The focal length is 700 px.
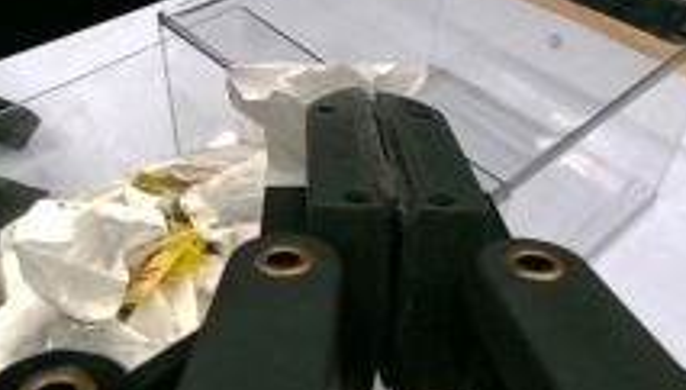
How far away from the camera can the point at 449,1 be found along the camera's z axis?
402mm

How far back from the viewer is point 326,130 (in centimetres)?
10.2

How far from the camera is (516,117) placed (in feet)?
1.343

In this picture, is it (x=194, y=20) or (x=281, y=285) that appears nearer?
(x=281, y=285)

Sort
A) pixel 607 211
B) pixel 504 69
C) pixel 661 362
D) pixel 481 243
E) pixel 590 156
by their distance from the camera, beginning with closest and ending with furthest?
pixel 661 362 → pixel 481 243 → pixel 590 156 → pixel 607 211 → pixel 504 69

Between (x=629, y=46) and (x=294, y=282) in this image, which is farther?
(x=629, y=46)

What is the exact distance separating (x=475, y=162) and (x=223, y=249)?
0.553 ft

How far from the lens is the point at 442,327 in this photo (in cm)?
8.4

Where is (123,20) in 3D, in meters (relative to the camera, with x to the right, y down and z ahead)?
(-0.154, -0.122, 0.475)

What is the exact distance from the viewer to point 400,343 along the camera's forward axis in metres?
0.085

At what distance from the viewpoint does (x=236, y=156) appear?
28.2 cm

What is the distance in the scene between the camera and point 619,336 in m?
0.064

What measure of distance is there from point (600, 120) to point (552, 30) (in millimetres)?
139

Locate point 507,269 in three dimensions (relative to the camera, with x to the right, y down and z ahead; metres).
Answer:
(0.017, 0.007, 0.074)

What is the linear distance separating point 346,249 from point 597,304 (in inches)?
1.09

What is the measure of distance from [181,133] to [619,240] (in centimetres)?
21.5

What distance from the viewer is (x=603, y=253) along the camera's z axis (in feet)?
1.117
